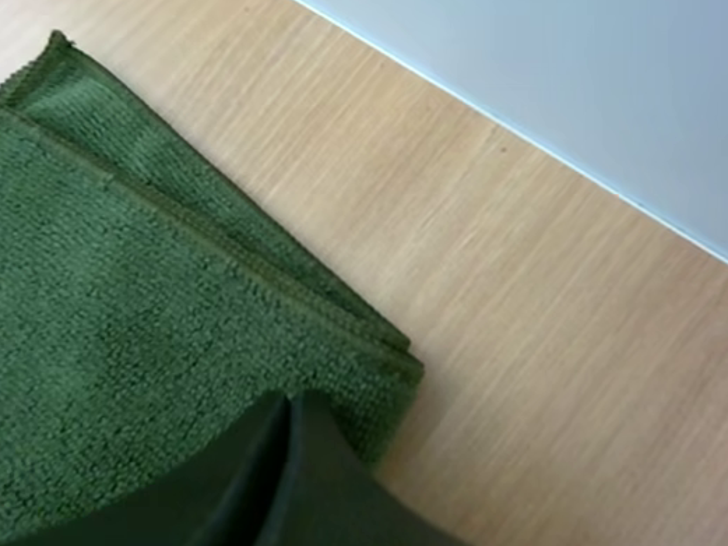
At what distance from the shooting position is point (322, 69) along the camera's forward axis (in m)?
0.177

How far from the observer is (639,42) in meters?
0.160

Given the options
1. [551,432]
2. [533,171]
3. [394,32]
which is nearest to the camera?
[551,432]

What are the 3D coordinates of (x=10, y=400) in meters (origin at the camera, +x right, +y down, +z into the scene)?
(-0.091, 0.033, 0.138)

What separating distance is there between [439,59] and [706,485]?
13.6 centimetres

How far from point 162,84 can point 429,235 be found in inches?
4.33

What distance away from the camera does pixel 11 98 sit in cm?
17.1

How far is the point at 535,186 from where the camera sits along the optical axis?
15.2cm

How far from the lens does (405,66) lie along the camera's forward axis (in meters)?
0.172

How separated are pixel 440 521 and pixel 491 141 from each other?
104 mm

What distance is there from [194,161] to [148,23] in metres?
0.077

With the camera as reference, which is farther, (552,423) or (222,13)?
(222,13)

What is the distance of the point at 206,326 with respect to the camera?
13.7 centimetres

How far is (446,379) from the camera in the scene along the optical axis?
0.456 feet

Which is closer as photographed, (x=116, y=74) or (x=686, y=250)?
(x=686, y=250)

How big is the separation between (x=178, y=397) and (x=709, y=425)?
12.6 centimetres

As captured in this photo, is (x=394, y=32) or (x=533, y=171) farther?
(x=394, y=32)

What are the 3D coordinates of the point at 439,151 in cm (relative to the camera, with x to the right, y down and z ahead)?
(2.2, -3.6, 16.0)

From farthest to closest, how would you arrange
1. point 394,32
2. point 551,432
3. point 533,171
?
point 394,32, point 533,171, point 551,432

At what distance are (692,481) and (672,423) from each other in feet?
0.042

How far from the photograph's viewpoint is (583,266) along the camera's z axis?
0.142 metres

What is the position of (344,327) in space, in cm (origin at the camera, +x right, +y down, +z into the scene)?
(-0.5, 1.3, 13.3)

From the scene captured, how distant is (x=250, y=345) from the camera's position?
0.134 m
